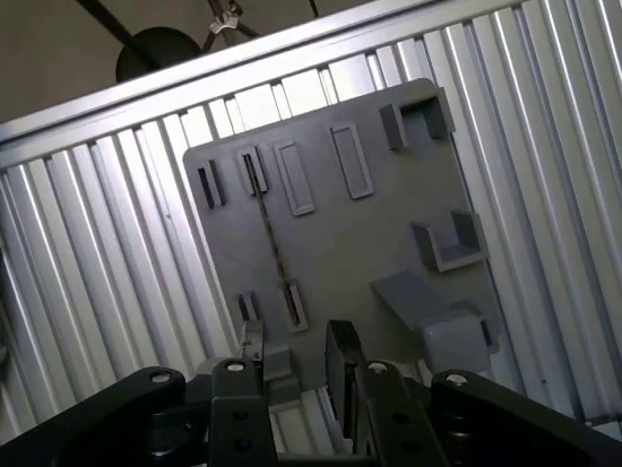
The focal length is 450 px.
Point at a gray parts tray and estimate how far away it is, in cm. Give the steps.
Pixel: (362, 206)
Opposite edges: (222, 289), (476, 216)
Apparent span = √((476 - 222)² + (289 - 216)²) = 264 px
Actual span ≈ 20.0 cm
Depth = focal length × actual span / apparent span = 450 × 20.0 / 264 = 34.1 cm
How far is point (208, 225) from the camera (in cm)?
35.9
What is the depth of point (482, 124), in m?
0.353
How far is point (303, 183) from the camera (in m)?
0.347
